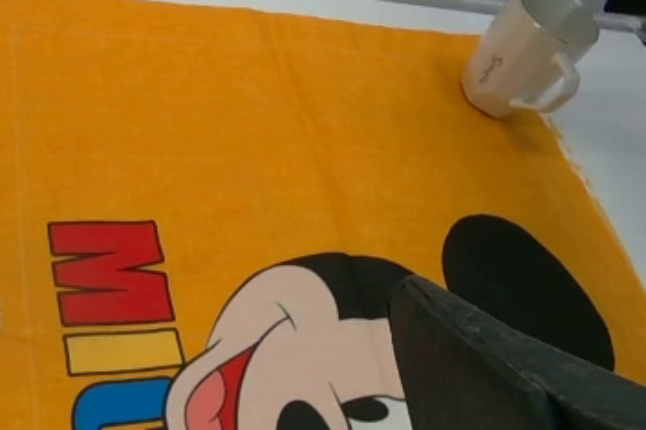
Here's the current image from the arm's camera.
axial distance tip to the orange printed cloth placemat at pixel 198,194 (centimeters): 25.5
